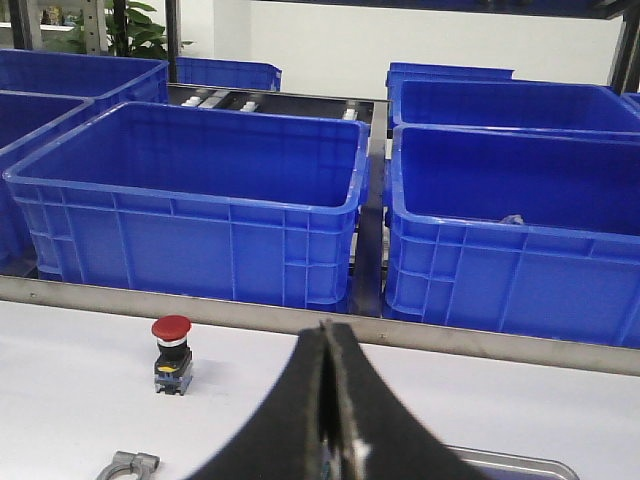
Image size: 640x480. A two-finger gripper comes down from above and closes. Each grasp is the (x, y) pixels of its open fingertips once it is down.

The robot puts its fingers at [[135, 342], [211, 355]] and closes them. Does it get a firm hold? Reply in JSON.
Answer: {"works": true}

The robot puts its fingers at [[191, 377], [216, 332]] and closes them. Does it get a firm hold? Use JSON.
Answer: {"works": false, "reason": "slips"}

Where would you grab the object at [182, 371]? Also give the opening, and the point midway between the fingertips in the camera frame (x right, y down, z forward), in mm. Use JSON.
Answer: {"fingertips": [[142, 354], [202, 345]], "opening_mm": 59, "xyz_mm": [-148, 125, 510]}

